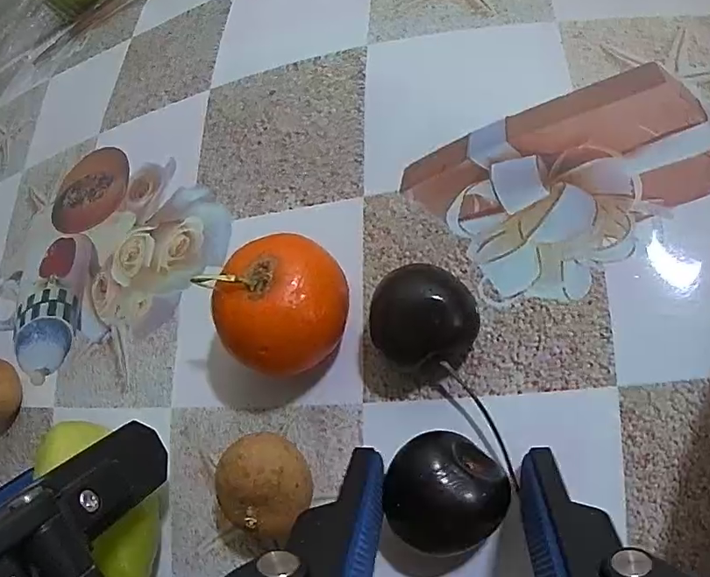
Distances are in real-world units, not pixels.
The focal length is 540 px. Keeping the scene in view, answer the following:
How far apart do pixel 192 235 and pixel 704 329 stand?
15.9 cm

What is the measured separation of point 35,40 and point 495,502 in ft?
1.336

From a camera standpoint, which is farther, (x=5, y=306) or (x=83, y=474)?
(x=5, y=306)

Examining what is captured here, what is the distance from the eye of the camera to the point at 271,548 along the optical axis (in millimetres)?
136

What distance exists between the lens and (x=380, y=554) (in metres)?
0.125

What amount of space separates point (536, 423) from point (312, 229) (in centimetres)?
8.5

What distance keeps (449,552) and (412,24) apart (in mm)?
167

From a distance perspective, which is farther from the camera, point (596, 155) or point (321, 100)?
point (321, 100)

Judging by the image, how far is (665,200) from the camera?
4.93 inches

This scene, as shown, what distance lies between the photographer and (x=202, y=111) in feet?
0.647

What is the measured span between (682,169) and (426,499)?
11.0cm

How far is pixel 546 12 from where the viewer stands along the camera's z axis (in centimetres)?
15.7

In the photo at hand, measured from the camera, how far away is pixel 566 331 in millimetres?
125

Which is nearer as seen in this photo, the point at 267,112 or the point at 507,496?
the point at 507,496

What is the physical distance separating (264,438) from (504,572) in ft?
0.219

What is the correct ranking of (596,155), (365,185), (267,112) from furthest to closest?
(267,112)
(365,185)
(596,155)

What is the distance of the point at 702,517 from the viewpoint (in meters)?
0.098

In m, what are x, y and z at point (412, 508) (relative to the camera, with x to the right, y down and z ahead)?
(0.011, 0.047, 0.108)

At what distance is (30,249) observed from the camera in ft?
0.722

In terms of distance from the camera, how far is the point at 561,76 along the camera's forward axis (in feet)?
0.484

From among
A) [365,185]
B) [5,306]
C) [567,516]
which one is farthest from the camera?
[5,306]

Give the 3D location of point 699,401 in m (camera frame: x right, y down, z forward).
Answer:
(0.082, 0.027, 0.108)

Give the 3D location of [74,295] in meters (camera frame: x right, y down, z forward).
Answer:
(-0.114, 0.001, 0.196)
